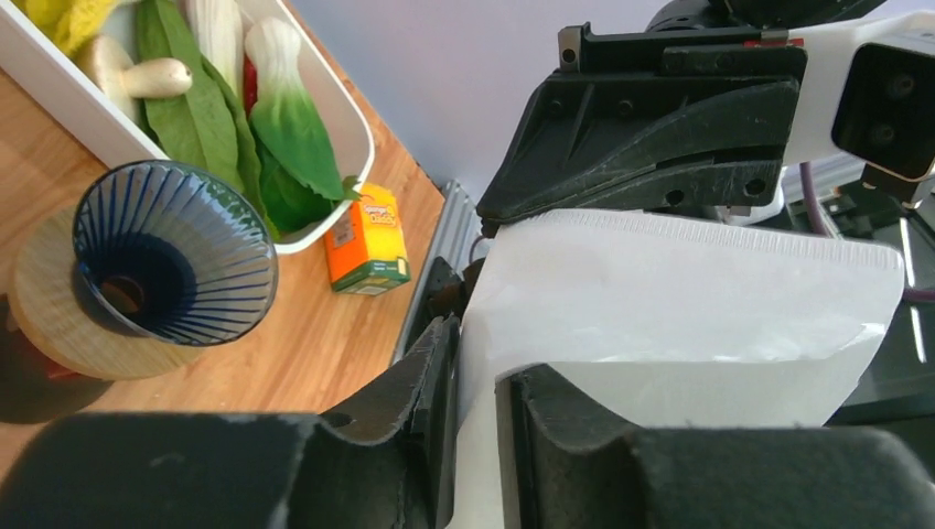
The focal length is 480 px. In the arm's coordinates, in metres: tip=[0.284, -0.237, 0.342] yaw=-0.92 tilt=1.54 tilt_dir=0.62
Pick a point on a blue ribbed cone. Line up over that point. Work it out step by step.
Blue ribbed cone: pixel (173, 241)
Spot straight below the gripper: (471, 324)
Offset right in the image: about -0.044 m
Offset up in the image: about 0.096 m
Image right, in the arm's axes = (cos(yaw), sin(yaw)) = (cos(-0.92), sin(-0.92)) = (0.606, -0.796)
Image up, in the arm's axes = (-sin(yaw), cos(yaw)) = (0.796, 0.606)
Move = offset right * image right + offset up * image up = -0.044 * (0.606, -0.796) + 0.096 * (0.796, 0.606) = (0.050, 0.093) m
Goal = tip + move = (0.284, -0.237) + (0.050, 0.093) = (0.334, -0.144) m
Length of the move = sqrt(0.050^2 + 0.093^2) = 0.106 m
Lined up before moving (within 0.02 m)? 0.106 >= 0.02, so no
